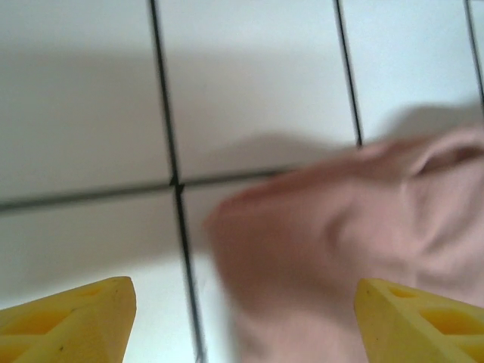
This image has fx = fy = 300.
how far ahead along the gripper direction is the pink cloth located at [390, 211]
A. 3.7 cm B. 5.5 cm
B
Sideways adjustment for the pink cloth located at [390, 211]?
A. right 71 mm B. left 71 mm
A
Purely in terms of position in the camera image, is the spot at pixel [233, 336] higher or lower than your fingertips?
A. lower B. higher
A
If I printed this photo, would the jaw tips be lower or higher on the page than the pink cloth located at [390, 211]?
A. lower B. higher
A
